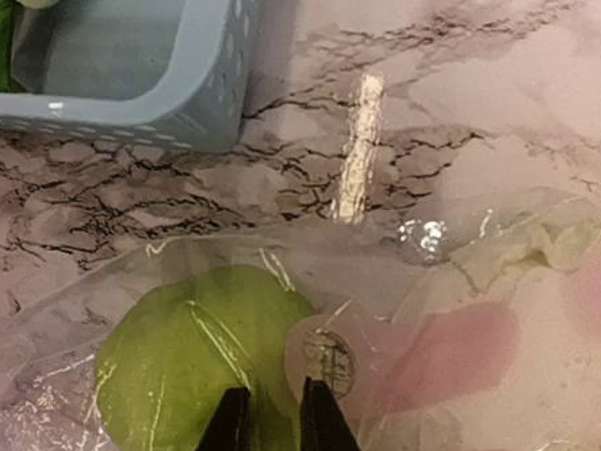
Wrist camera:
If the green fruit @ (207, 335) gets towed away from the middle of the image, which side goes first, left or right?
left
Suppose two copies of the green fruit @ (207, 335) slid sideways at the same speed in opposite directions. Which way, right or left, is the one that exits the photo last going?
right
